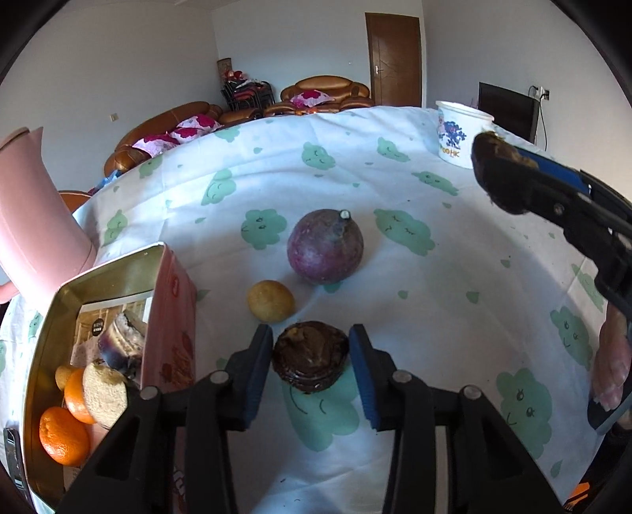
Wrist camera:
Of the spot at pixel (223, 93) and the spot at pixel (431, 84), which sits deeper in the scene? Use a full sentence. Out of the spot at pixel (223, 93) and the spot at pixel (431, 84), the one further from the camera is the spot at pixel (223, 93).
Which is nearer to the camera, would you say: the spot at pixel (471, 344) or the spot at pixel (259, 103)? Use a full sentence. In this photo, of the spot at pixel (471, 344) and the spot at pixel (259, 103), the one closer to the camera is the spot at pixel (471, 344).
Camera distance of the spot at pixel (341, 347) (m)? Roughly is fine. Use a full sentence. From the viewpoint of this photo, the spot at pixel (341, 347) is 0.1 m away.
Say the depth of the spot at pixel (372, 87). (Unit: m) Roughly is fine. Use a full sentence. The spot at pixel (372, 87) appears at a camera distance of 3.1 m.
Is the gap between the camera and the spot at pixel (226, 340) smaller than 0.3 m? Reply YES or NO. YES.
